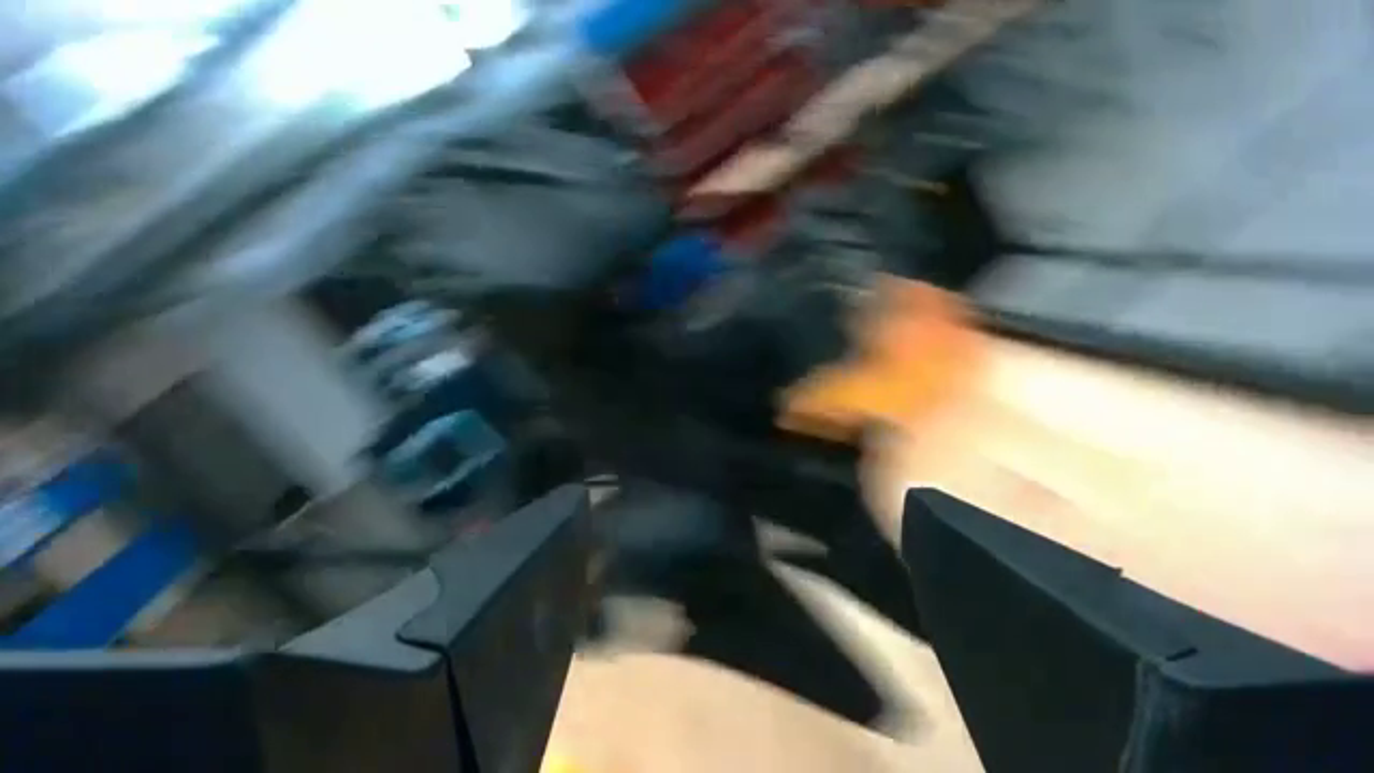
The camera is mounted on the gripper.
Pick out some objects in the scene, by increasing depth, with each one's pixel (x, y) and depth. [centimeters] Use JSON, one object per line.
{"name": "orange object", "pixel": [917, 348], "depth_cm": 60.8}
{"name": "teal object", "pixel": [443, 464], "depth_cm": 267.5}

